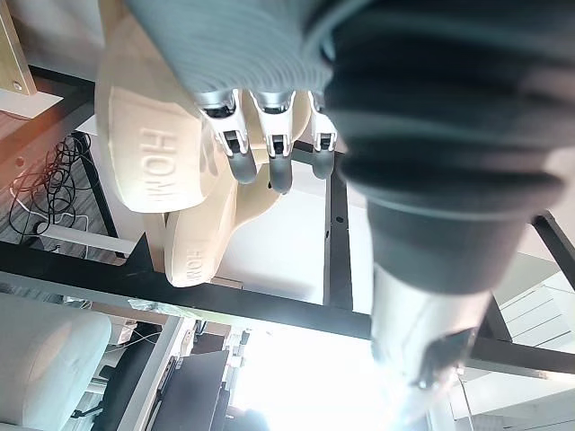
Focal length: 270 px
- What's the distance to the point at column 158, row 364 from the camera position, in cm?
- approx. 80.4 centimetres
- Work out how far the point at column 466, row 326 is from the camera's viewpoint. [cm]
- approx. 7.5 centimetres
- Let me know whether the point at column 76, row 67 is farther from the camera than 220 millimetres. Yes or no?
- yes
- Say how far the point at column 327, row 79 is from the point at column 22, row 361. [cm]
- approx. 98.5 centimetres
